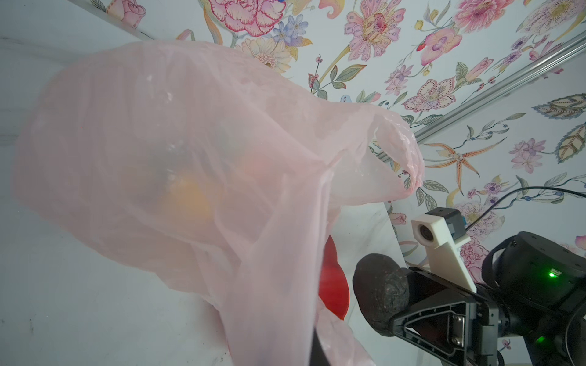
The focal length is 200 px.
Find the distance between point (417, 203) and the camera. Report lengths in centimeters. Close to 80 cm.
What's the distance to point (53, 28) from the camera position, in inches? It's about 12 in away.
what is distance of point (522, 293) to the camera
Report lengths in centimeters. It's about 22 cm away.
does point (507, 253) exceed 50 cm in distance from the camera No
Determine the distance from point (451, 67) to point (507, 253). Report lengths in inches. approx 23 in
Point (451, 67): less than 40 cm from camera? No
